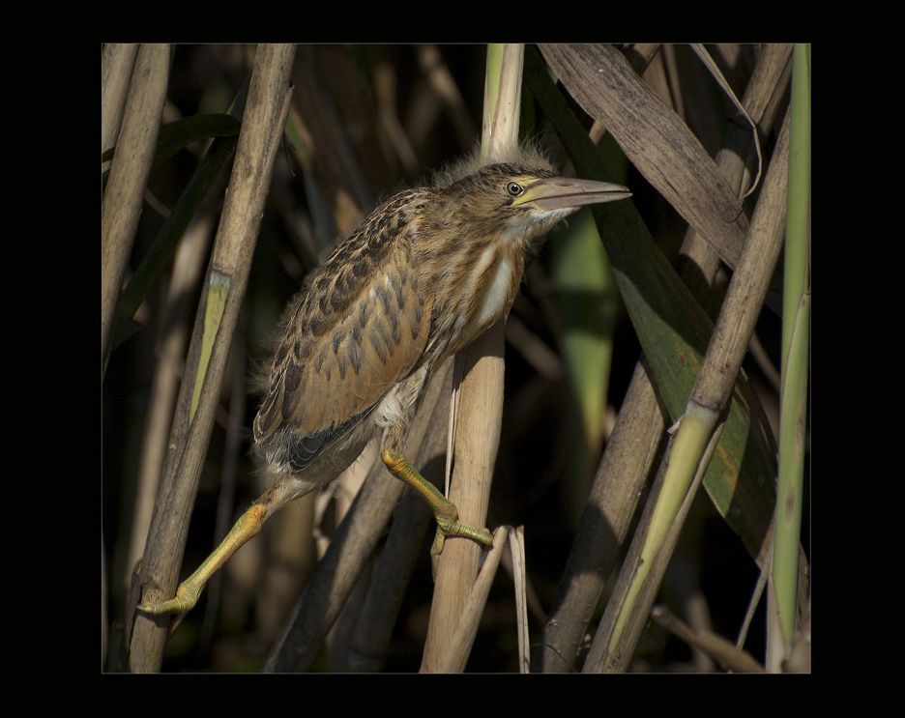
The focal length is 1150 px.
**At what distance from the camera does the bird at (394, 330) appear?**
about 50.4 centimetres

